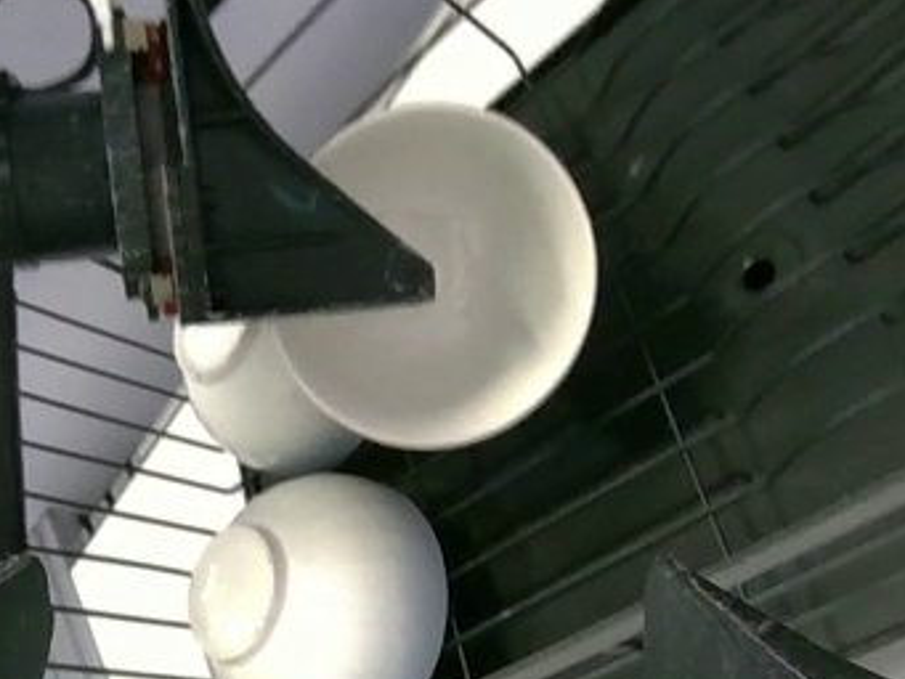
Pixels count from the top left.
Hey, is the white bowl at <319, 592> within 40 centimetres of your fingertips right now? Yes
